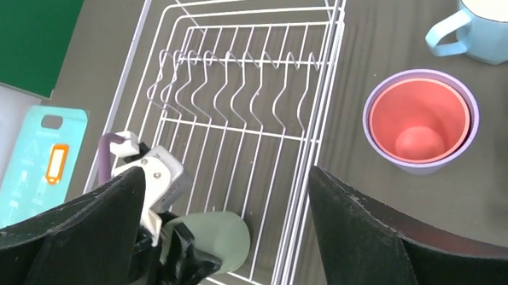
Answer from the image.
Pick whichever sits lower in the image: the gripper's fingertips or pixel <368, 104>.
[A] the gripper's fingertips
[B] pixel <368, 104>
A

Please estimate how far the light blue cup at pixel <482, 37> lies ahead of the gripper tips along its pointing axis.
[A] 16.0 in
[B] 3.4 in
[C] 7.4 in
C

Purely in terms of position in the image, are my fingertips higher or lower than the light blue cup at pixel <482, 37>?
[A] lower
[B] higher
A

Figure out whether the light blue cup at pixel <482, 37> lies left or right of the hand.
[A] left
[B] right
B

